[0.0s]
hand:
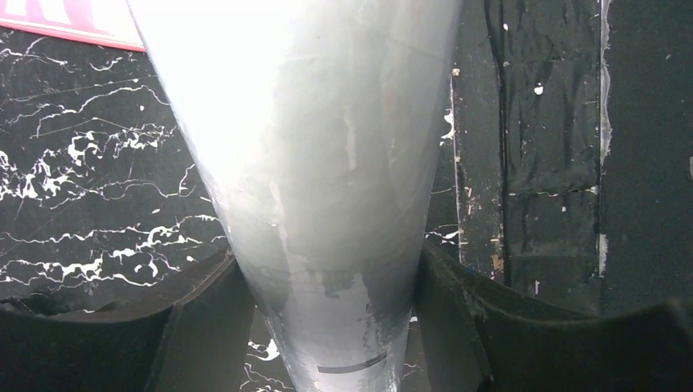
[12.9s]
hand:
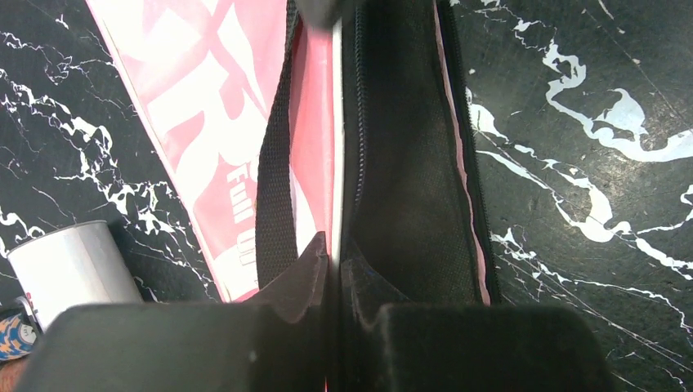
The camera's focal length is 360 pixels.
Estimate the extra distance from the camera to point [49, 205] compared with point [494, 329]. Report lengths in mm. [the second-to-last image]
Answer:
326 mm
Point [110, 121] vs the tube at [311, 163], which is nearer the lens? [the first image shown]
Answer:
the tube at [311, 163]
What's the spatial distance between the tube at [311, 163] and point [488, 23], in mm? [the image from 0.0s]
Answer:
261 mm
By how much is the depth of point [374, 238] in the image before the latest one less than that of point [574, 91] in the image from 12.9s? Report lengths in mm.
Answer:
78 mm
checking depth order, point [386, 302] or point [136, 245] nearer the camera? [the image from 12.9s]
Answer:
point [386, 302]
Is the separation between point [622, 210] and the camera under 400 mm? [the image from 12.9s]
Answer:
yes
